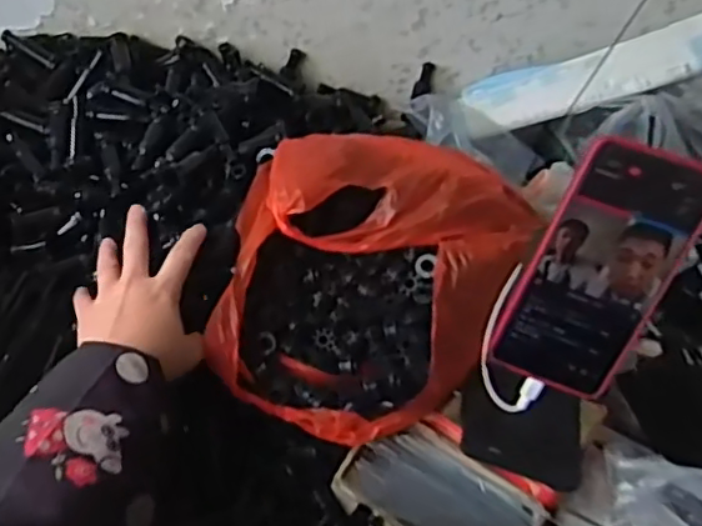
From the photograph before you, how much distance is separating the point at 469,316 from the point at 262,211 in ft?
0.579

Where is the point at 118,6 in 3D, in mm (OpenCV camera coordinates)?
(-244, -267, 701)

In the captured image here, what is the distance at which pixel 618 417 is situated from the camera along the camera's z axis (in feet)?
2.128

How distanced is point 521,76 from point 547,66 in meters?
0.026

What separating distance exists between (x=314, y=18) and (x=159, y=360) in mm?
445

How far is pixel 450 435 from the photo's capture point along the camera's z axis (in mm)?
557

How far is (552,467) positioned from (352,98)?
438 millimetres

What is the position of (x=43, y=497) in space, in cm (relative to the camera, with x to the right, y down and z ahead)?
(-14.7, 11.2, 31.4)

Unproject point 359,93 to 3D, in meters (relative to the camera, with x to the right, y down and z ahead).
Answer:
(0.000, -0.190, 0.813)

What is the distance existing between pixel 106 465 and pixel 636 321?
34.8 cm

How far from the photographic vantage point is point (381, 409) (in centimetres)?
54.1

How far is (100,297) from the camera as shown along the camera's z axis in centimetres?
48.4

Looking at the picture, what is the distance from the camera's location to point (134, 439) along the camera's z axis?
1.239 ft

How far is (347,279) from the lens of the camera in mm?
591

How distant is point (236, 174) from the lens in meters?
0.612

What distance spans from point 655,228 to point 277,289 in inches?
10.12

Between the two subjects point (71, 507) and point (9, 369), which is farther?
point (9, 369)

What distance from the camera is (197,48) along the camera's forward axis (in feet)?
2.465

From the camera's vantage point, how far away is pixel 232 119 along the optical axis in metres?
0.649
